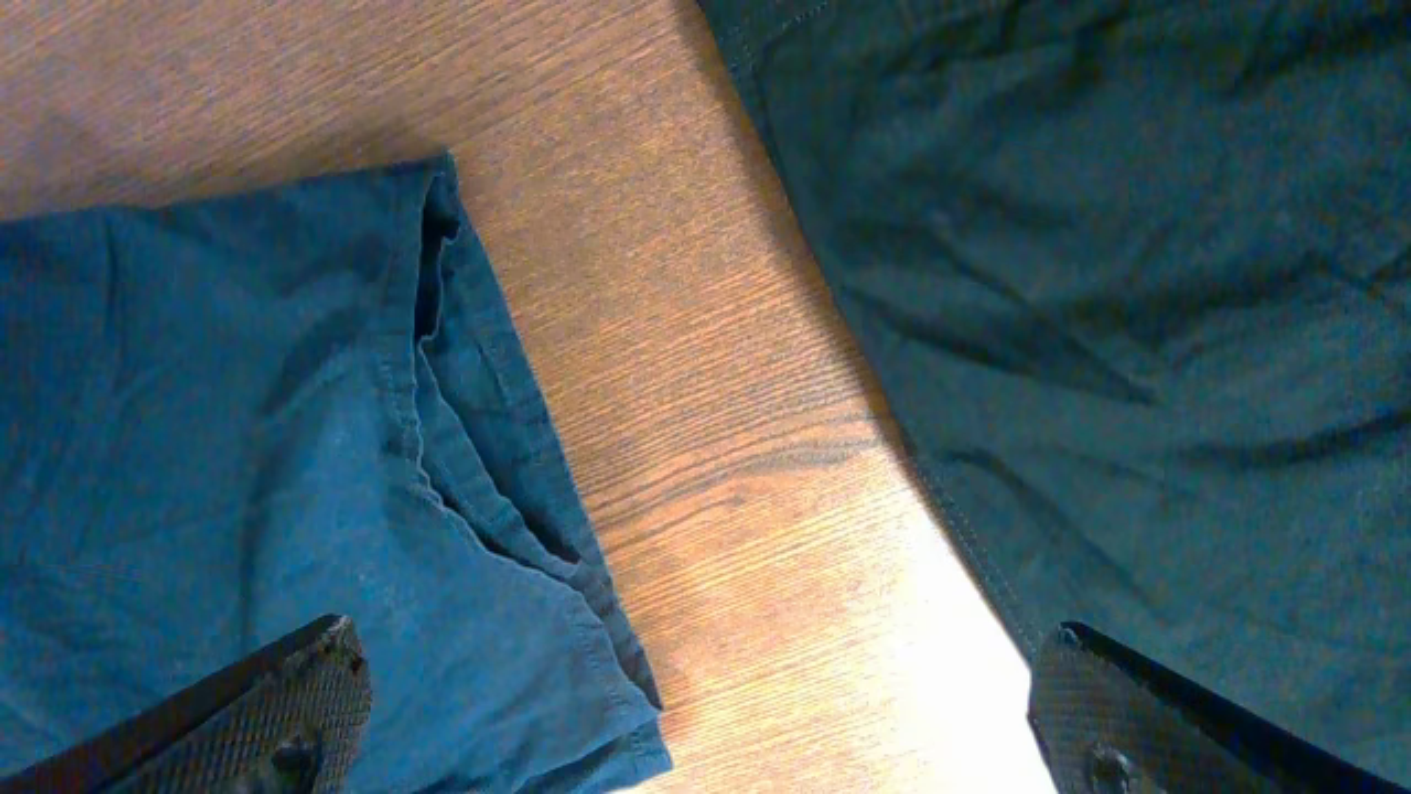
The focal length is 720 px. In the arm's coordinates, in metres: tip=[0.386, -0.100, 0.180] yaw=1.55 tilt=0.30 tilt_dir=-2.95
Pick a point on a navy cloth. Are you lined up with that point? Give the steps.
Navy cloth: pixel (281, 455)
Going straight down, the gripper lands at: (732, 416)
Offset right in the image: about -0.178 m
Offset up in the image: about -0.017 m
Image right, in the arm's axes = (cos(yaw), sin(yaw)) = (cos(1.55), sin(1.55)) = (0.021, 1.000)
Image up, in the arm's axes = (-sin(yaw), cos(yaw)) = (-1.000, 0.021)
Move = offset right * image right + offset up * image up = -0.178 * (0.021, 1.000) + (-0.017) * (-1.000, 0.021) = (0.013, -0.178) m
New position = tip + move = (0.386, -0.100) + (0.013, -0.178) = (0.399, -0.278) m
Length of the move = sqrt(0.013^2 + (-0.178)^2) = 0.178 m
Lined up (within 0.02 m)? 0.178 >= 0.02, so no
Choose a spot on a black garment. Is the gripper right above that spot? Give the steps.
Black garment: pixel (1094, 175)
Going straight down, the gripper lands at: (732, 416)
Offset right in the image: about 0.124 m
Offset up in the image: about 0.089 m
Image right, in the arm's axes = (cos(yaw), sin(yaw)) = (cos(1.55), sin(1.55)) = (0.021, 1.000)
Image up, in the arm's axes = (-sin(yaw), cos(yaw)) = (-1.000, 0.021)
Move = offset right * image right + offset up * image up = 0.124 * (0.021, 1.000) + 0.089 * (-1.000, 0.021) = (-0.086, 0.126) m
New position = tip + move = (0.386, -0.100) + (-0.086, 0.126) = (0.300, 0.026) m
Length of the move = sqrt((-0.086)^2 + 0.126^2) = 0.153 m
Lined up (within 0.02 m)? 0.153 >= 0.02, so no
